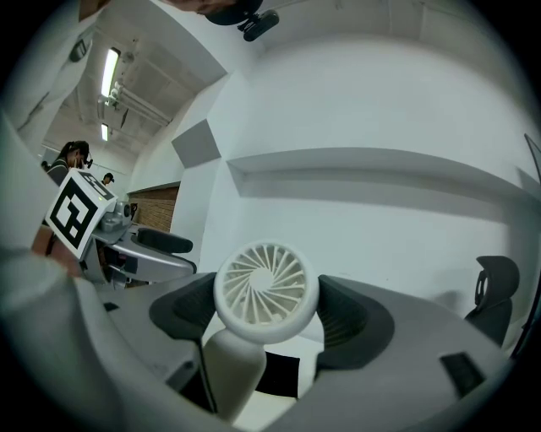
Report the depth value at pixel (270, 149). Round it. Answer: 19 in.
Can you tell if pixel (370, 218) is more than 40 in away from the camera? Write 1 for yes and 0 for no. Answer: 0
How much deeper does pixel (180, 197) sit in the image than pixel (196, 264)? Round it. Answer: 7 in.
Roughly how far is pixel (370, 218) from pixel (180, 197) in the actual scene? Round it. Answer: 39 in.
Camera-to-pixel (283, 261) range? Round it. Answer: 3 in.
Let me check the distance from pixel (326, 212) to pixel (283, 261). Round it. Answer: 19 in.
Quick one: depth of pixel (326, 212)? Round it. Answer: 20 in.
